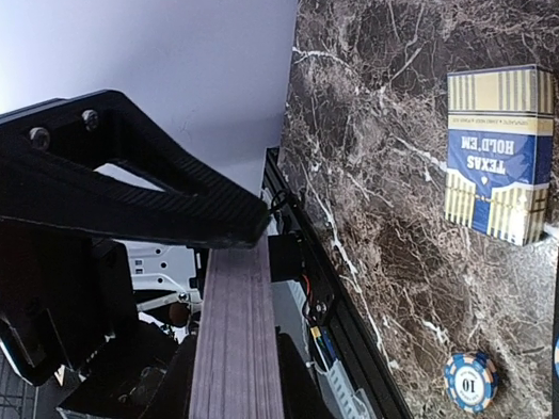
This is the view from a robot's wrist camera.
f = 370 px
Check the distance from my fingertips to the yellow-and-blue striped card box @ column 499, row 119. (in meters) 0.167
